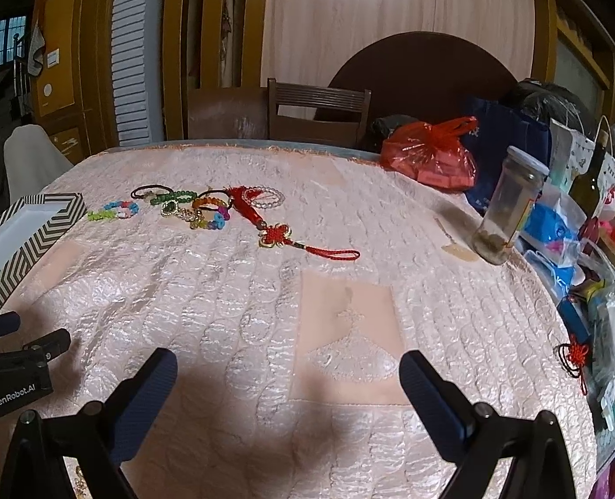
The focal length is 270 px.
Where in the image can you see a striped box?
(18, 240)

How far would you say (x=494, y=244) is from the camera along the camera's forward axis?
13.59 inches

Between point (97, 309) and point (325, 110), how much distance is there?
1099 millimetres

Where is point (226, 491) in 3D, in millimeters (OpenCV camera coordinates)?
(-46, 146, 108)

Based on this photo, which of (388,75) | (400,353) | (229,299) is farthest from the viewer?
(388,75)

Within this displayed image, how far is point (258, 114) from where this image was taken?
95.6cm

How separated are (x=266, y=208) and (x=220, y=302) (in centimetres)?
17.9

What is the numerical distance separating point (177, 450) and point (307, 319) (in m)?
0.151

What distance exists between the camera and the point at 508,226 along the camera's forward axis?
318 mm

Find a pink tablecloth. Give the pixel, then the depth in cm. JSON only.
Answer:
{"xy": [253, 282], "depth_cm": 25.7}

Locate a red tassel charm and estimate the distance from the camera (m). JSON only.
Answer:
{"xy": [273, 233], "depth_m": 0.325}

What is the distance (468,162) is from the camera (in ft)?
1.590

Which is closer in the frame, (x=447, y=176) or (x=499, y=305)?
(x=499, y=305)

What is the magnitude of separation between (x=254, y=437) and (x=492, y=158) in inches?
26.23

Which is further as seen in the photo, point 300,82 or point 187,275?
point 300,82

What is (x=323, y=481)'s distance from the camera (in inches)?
4.83

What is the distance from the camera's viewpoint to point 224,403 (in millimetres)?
158

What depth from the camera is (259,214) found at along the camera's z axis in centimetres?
35.8

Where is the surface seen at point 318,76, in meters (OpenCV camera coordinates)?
(0.064, -0.775, 1.022)

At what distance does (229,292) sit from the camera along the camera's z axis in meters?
0.242
